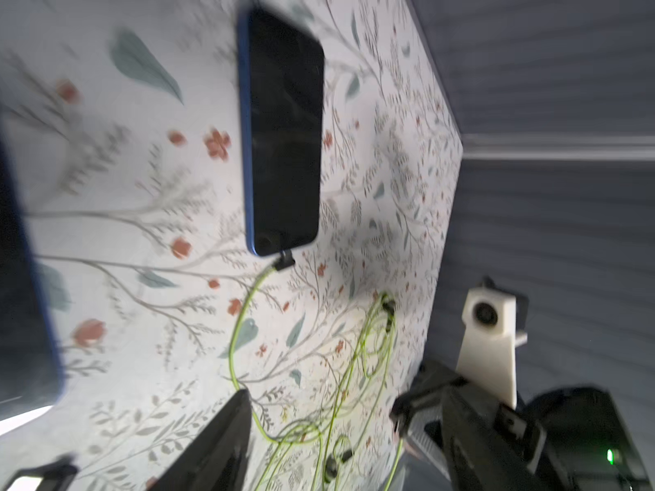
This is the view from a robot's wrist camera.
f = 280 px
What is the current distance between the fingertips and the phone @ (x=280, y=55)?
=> roughly 7.3 inches
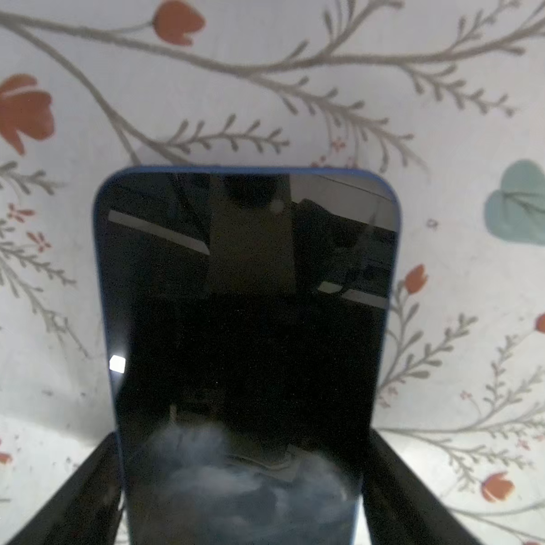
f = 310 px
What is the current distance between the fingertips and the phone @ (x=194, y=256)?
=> roughly 2.3 inches
